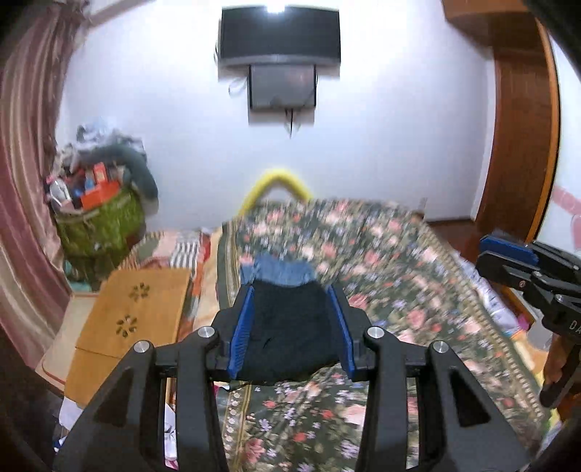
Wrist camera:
**Question:** For this image, determine the depth of point <128, 200>. [centimeters]
**Answer:** ~114.6 cm

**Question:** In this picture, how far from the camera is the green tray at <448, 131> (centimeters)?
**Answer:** No green tray visible

**Question:** Find the floral bedspread and give the pixel.
**Answer:** <399, 291>

**Question:** Find a wooden board. Give the pixel, then the depth in centimeters.
**Answer:** <134, 309>, 49.2 cm

**Question:** Find the folded black pants and give the pixel.
**Answer:** <291, 327>

